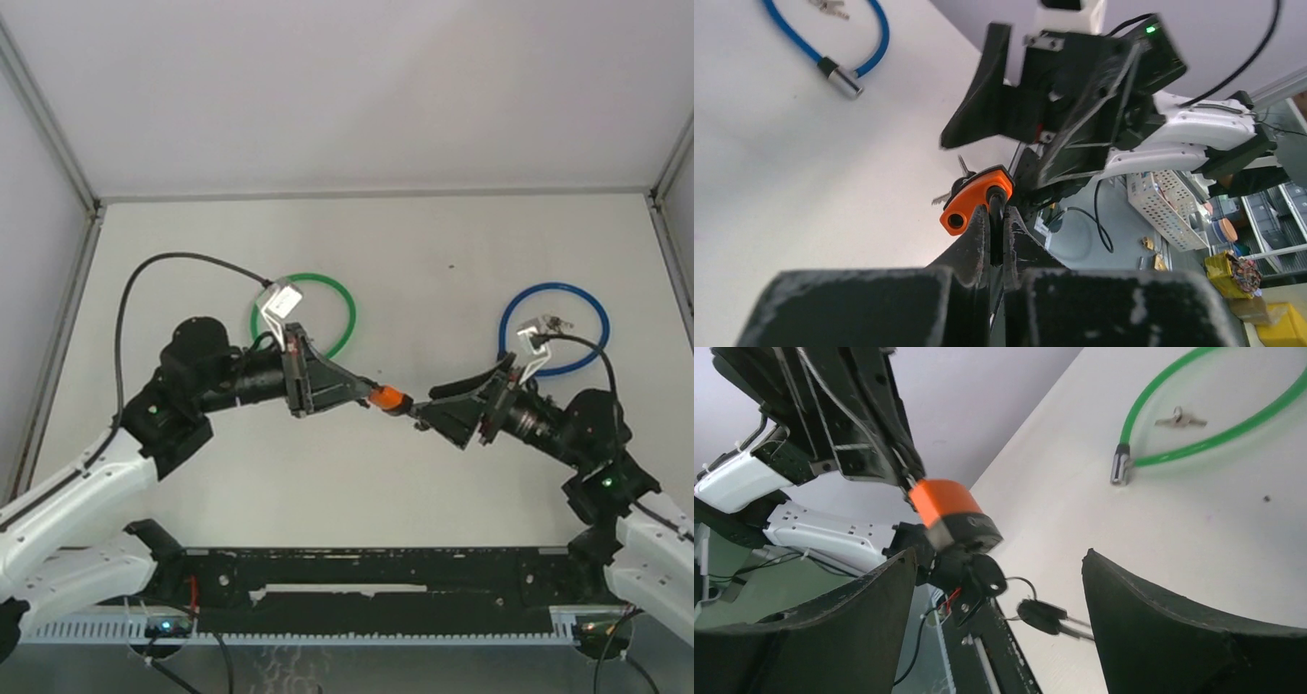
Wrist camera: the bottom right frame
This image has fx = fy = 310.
[INFO] the padlock @ <947, 510> forward offset from fingertips along the gripper's pointing direction: 2.2 centimeters
[INFO] the padlock @ <947, 510> left/right of gripper: Left
